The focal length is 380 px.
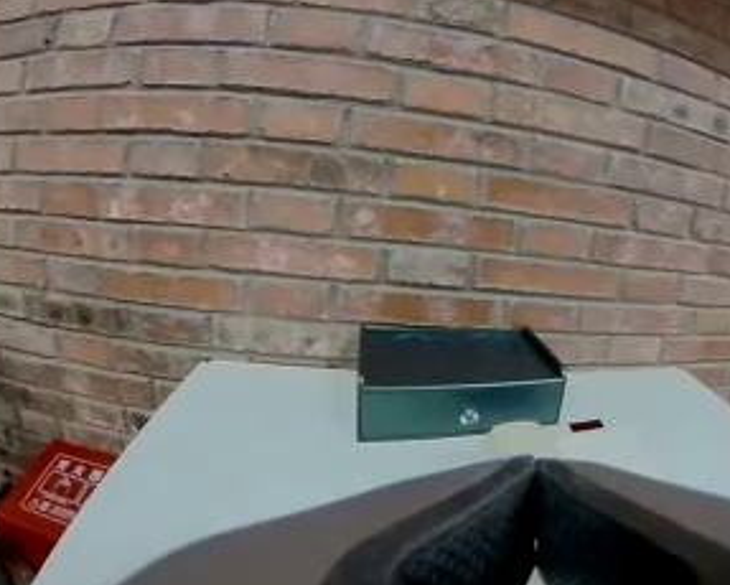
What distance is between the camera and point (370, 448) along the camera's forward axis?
430 mm

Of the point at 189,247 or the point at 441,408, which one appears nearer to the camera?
the point at 441,408

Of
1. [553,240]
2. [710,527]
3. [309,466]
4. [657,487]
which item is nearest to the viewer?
[710,527]

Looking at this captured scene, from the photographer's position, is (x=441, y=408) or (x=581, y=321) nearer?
(x=441, y=408)

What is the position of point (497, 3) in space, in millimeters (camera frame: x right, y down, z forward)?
(140, -383, 412)

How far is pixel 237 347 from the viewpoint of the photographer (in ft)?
1.975

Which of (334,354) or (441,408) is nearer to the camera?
(441,408)

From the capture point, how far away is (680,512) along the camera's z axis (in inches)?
2.19

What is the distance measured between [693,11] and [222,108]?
0.704m

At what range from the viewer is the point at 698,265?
47.3 centimetres

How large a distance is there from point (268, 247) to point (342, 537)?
1.654 ft

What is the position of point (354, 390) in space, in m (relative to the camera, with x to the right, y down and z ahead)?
(-0.017, 0.132, 0.539)

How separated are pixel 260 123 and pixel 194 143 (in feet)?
0.316

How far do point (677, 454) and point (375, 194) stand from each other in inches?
20.38

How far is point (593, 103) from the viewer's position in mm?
429

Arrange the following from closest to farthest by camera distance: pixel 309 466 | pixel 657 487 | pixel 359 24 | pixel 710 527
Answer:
pixel 710 527 < pixel 657 487 < pixel 309 466 < pixel 359 24

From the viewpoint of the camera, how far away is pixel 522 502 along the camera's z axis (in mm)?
92

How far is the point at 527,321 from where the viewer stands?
0.539m

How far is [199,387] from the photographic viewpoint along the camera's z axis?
540 millimetres

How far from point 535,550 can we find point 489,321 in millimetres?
471

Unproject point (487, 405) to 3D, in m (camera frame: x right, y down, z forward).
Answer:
(0.131, 0.132, 0.419)

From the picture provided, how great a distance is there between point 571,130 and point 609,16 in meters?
0.186

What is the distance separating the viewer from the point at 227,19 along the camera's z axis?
0.469m
